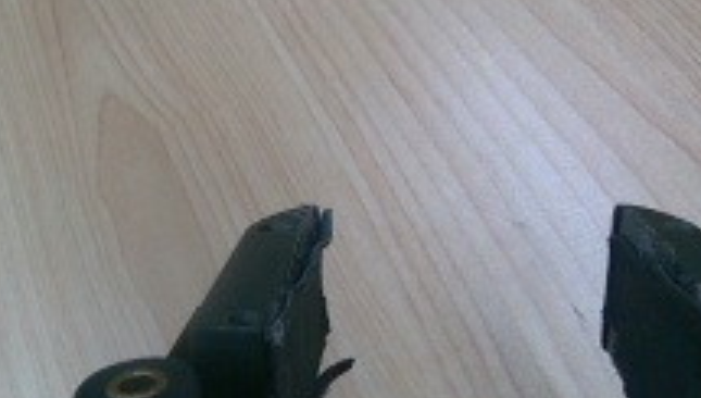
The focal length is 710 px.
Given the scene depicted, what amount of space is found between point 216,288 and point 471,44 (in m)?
0.134

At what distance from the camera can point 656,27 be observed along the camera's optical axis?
0.600ft

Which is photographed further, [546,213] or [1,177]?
[1,177]

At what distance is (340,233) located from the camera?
182mm

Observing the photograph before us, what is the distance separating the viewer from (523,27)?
194 millimetres

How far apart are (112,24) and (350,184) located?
0.102 m

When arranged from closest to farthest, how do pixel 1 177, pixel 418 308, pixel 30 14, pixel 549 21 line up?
pixel 418 308
pixel 549 21
pixel 1 177
pixel 30 14

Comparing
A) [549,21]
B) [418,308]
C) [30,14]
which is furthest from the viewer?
[30,14]

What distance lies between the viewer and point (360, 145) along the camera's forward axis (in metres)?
0.191

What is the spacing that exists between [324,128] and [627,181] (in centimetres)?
8.1

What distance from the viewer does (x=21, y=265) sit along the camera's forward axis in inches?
8.04

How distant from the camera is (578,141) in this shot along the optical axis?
0.175 meters

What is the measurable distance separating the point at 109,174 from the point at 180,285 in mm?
44

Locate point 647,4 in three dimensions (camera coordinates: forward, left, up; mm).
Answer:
(186, -80, 52)

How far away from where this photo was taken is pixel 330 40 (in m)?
0.208

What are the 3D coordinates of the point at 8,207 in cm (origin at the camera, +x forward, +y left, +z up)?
(21.4, 9.9, -0.3)

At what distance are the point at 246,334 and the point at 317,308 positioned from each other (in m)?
0.024

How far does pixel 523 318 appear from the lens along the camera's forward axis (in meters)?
0.161

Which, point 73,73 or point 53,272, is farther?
point 73,73

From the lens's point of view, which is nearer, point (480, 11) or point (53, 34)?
point (480, 11)

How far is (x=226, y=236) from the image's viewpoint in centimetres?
19.1

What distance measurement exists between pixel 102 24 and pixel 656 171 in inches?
6.86

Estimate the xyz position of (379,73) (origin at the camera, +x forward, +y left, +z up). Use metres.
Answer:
(0.199, -0.009, 0.035)
